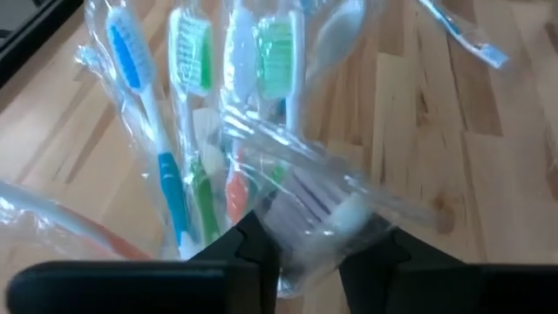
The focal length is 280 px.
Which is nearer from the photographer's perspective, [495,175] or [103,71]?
[495,175]

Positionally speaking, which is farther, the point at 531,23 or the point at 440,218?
the point at 531,23

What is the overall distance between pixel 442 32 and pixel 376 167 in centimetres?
23.6

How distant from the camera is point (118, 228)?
23.8 cm

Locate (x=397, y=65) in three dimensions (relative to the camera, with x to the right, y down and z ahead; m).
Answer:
(0.139, -0.112, 0.336)

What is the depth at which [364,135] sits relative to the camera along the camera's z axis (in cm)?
28.6

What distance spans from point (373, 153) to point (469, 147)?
98 millimetres

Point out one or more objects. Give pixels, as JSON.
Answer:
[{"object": "wrapped toothbrush", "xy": [323, 196]}]

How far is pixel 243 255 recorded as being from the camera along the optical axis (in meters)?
0.061

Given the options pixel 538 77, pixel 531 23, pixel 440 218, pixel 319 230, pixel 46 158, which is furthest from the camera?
pixel 531 23

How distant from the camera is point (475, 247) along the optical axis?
0.760ft

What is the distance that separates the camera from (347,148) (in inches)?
10.96

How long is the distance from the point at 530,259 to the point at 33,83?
52.1cm

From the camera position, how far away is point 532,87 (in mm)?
320

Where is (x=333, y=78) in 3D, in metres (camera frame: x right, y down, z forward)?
(0.061, -0.094, 0.327)

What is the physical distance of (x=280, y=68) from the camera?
101mm

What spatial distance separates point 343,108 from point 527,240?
199 millimetres

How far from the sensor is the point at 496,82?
32.3cm
